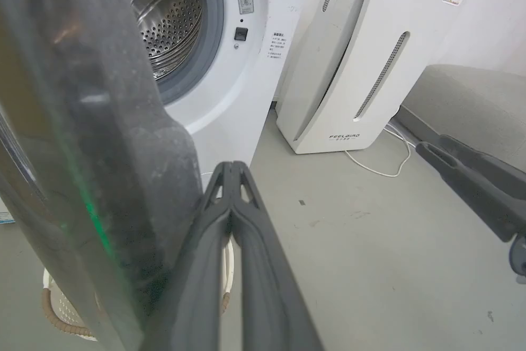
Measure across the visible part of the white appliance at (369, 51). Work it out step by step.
Real size ~ 40.4 cm
Endpoints: (313, 19), (416, 79)
Apparent size = sqrt((416 - 313)**2 + (79 - 19)**2) = 119 px
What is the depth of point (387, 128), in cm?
130.7
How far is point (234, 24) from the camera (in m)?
0.44
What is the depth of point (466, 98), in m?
1.08
